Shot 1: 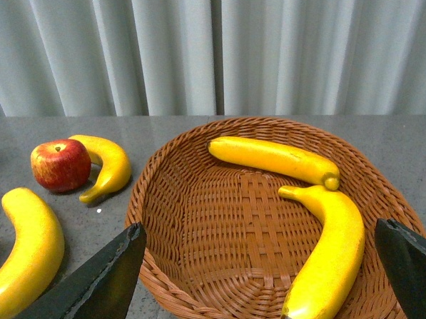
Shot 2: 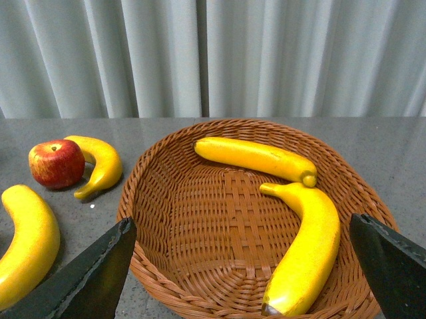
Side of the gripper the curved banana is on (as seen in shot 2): left
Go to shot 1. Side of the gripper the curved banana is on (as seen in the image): left
